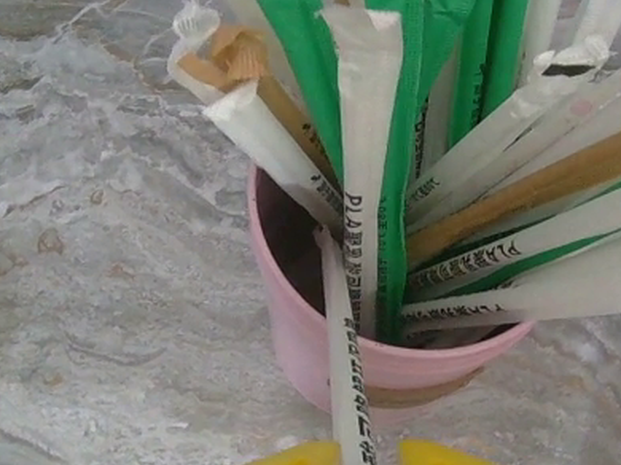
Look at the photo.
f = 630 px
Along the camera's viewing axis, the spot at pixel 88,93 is 39 cm out.
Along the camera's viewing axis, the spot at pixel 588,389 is 31 cm out.
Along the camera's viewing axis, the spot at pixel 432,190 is 19 cm out.
